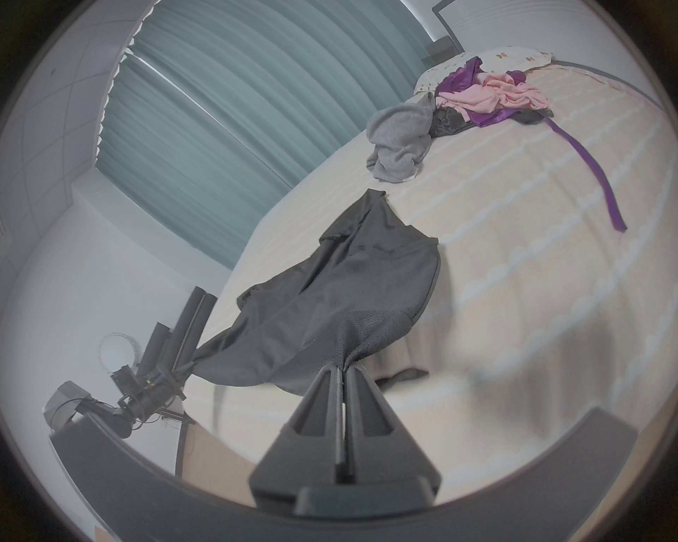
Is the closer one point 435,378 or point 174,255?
point 435,378

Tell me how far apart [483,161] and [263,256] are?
29.19 inches

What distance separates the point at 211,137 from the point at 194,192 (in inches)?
26.91

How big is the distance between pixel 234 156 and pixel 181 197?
2.987ft

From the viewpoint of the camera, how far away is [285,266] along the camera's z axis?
0.490 m

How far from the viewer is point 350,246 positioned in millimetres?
321

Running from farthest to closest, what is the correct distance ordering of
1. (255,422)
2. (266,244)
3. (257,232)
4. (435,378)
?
(257,232), (266,244), (255,422), (435,378)

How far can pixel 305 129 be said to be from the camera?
1.236m

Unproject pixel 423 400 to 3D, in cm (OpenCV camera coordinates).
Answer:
(7.5, 11.3, 13.2)

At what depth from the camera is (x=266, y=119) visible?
1.144 m

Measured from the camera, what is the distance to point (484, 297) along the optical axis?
14.3 centimetres

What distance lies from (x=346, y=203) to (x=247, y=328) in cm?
40.7

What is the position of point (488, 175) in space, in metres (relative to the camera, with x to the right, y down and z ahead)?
(0.220, -0.140, 0.201)

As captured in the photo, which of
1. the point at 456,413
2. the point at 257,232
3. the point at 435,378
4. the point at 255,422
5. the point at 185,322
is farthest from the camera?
the point at 185,322

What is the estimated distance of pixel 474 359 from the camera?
0.123 meters

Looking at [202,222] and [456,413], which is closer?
[456,413]

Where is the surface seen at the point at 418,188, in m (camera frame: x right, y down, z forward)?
(0.143, -0.148, 0.294)

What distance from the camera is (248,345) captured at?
330mm

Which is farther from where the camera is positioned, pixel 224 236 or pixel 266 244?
pixel 224 236

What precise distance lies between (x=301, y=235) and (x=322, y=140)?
124.1 centimetres

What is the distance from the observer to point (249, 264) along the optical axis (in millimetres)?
822

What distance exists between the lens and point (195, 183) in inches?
59.49

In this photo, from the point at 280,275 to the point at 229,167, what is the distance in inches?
64.78
